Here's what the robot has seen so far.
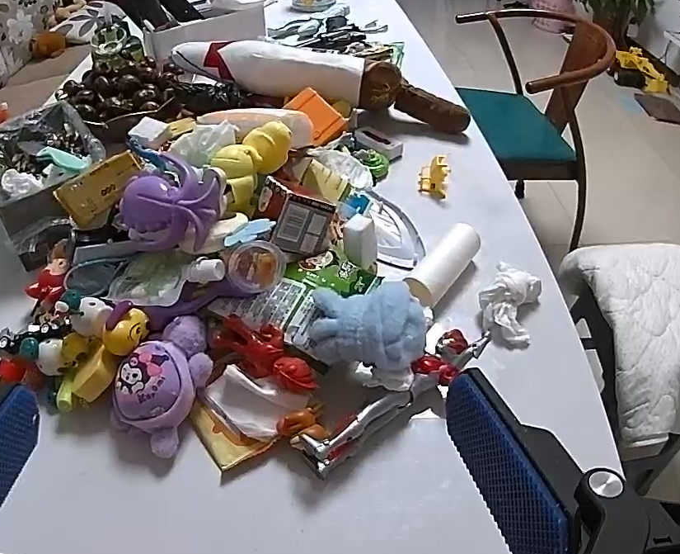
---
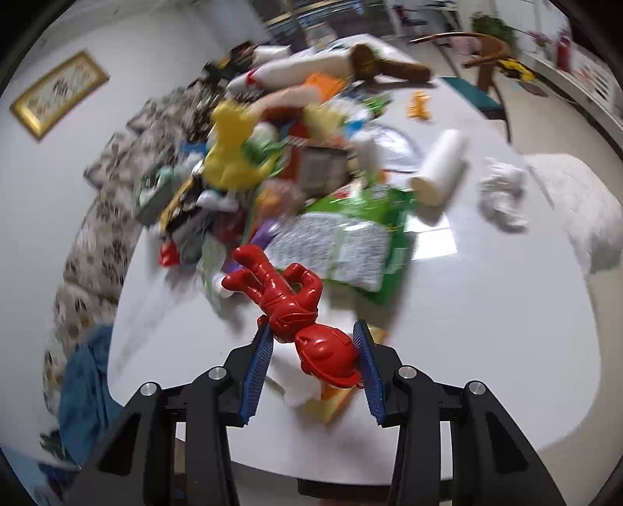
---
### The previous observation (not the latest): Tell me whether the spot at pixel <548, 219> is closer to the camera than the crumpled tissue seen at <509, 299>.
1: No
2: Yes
1

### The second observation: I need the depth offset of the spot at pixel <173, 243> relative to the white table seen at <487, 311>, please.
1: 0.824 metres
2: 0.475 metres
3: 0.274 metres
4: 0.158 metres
4

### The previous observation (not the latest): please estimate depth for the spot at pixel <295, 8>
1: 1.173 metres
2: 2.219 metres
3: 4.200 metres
1

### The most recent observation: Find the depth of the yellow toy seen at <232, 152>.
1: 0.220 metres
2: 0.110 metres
1

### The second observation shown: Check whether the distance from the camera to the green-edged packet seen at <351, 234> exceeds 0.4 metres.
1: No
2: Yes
1

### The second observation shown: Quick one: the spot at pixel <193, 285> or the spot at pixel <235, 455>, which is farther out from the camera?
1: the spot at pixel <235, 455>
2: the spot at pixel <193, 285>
2

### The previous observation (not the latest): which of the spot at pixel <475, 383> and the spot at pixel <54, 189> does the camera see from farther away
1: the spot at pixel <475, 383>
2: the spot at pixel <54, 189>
2

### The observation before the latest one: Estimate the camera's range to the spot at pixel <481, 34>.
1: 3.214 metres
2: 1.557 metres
1

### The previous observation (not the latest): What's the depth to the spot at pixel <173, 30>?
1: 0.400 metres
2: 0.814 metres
2

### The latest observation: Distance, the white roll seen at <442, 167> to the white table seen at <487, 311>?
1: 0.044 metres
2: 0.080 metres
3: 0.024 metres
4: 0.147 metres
4

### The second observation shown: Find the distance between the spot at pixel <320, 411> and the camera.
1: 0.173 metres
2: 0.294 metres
1

